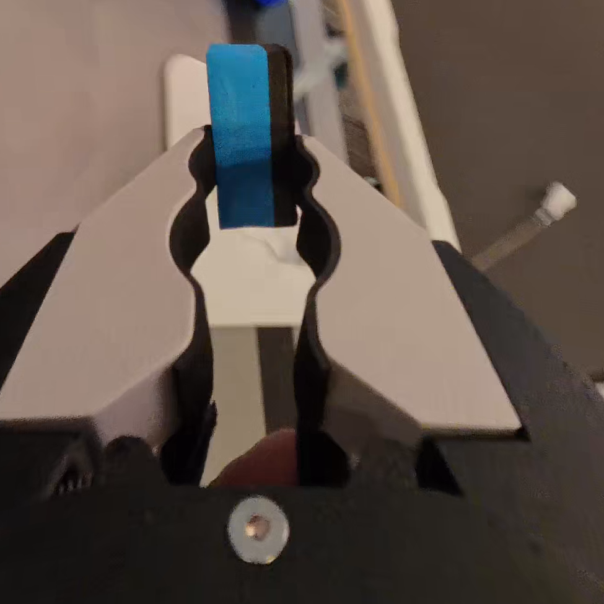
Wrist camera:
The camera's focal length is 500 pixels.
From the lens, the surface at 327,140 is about 54.7 cm away.
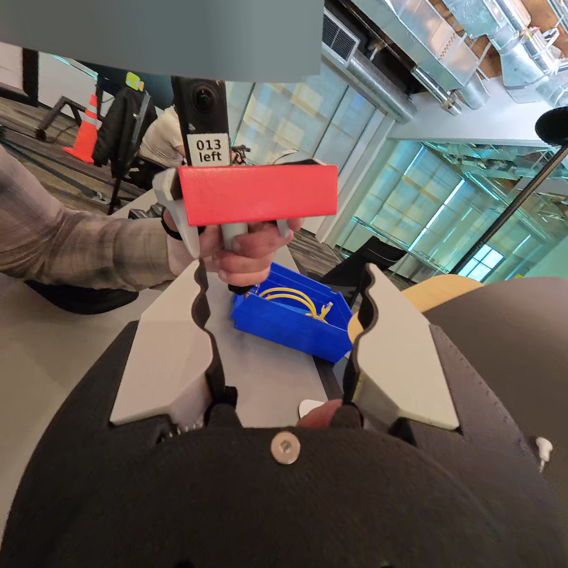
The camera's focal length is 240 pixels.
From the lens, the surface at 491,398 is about 6.3 cm away.
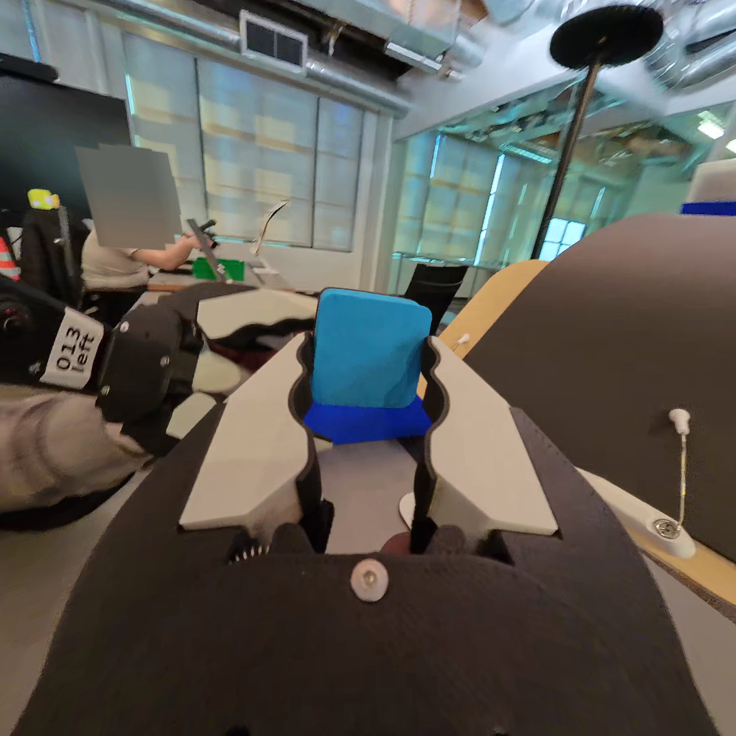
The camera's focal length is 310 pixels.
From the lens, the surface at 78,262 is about 167.6 cm away.
